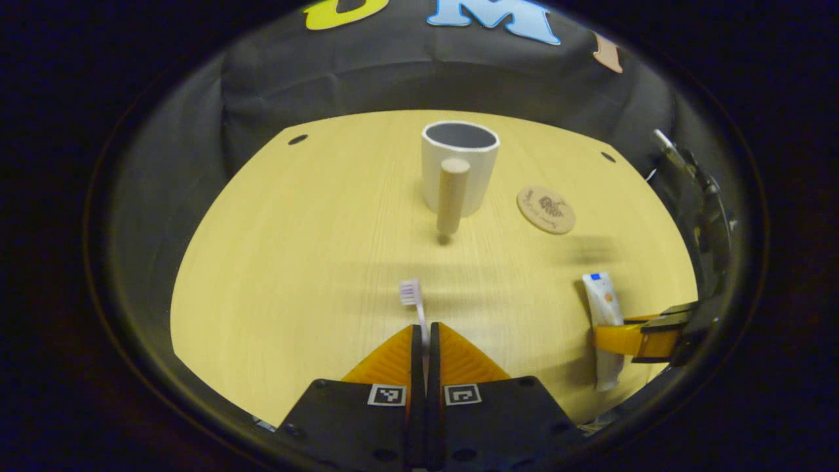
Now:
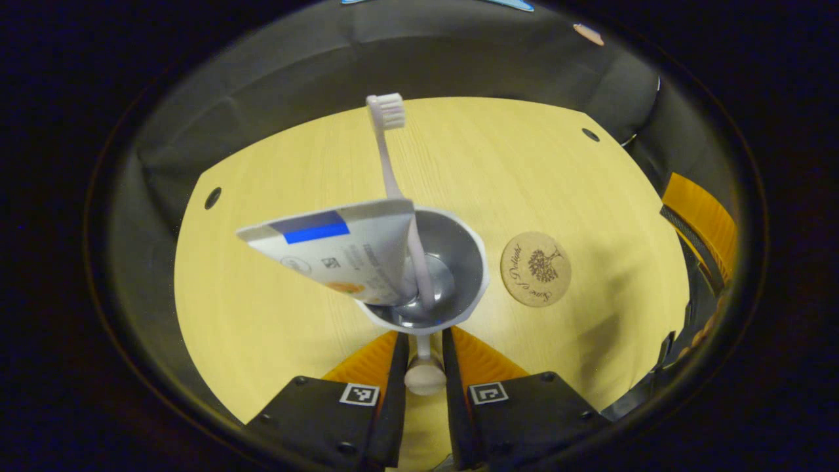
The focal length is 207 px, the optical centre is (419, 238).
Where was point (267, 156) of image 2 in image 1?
[352, 123]
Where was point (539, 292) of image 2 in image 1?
[547, 219]
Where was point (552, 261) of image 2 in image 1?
[559, 206]
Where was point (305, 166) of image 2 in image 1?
[385, 131]
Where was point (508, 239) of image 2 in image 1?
[524, 186]
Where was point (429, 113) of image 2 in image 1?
[480, 121]
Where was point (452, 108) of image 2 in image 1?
[498, 121]
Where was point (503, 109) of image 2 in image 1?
[536, 128]
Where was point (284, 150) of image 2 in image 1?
[368, 122]
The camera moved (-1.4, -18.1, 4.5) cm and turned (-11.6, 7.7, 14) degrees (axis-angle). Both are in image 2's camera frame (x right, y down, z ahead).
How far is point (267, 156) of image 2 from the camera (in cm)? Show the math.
In image 1: (352, 123)
Lens distortion: too large to triangulate
Depth by eye ≈ 30.3 cm
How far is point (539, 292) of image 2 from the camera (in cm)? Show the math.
In image 1: (547, 219)
Lens distortion: too large to triangulate
Depth by eye ≈ 19.9 cm
